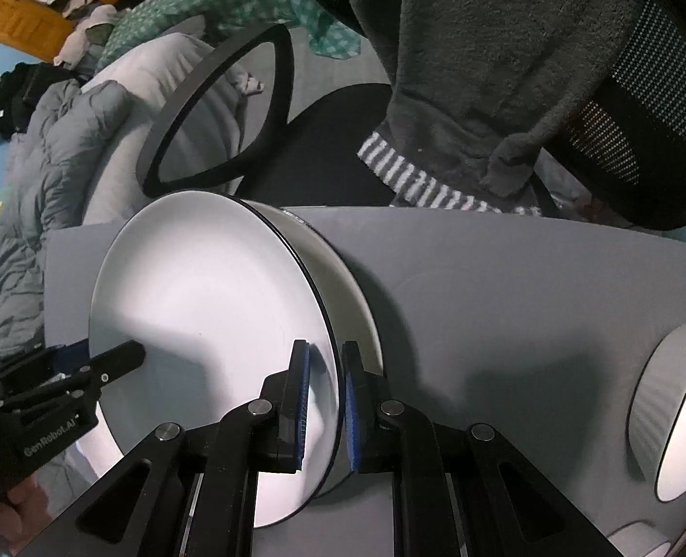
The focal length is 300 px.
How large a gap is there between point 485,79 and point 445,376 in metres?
0.254

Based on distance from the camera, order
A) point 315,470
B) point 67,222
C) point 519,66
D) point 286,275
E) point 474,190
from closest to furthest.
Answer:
point 315,470 < point 286,275 < point 519,66 < point 474,190 < point 67,222

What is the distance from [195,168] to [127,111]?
0.276 m

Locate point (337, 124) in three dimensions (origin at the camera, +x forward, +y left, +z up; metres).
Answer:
(0.361, 0.005, 0.204)

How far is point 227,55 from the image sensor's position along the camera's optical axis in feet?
0.812

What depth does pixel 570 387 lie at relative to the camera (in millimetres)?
114

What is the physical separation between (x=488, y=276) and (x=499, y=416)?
2.78 inches

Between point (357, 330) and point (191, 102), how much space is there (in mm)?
311

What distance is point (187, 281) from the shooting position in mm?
140

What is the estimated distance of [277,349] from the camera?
127 mm

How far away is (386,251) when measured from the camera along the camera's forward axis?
140 mm

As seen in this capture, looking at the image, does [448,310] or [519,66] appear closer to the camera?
[448,310]

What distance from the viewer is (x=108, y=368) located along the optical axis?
0.113m

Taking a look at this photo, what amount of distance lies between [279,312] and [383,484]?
11.4 centimetres

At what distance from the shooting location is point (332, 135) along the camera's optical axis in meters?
0.363

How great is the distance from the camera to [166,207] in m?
0.121

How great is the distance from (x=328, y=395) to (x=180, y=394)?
0.297 feet

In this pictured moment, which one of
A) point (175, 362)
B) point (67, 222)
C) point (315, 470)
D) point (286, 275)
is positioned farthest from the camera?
point (67, 222)

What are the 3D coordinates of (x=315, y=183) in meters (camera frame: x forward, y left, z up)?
(0.369, 0.034, 0.121)

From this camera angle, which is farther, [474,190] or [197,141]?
[197,141]

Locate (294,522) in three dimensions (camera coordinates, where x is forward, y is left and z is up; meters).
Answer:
(0.153, 0.030, -0.167)

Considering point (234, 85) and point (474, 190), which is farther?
point (234, 85)

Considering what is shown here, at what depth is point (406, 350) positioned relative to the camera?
13.7 centimetres
